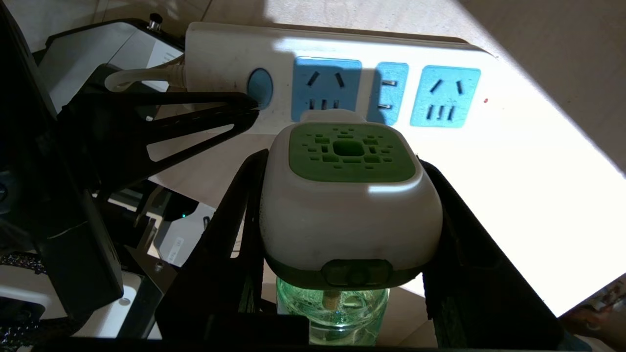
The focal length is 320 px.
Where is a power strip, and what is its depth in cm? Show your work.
Pixel: (412, 82)
Opposite edges: (186, 74), (484, 97)
Size in the image = sqrt((484 - 186)**2 + (97 - 74)**2) = 299 px
Physical size ~ 16.2 cm
Depth = focal length * physical size / size in the image = 320 * 16.2 / 299 = 17.3 cm
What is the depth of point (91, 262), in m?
0.13
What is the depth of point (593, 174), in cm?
26.4
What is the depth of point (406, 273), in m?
0.08
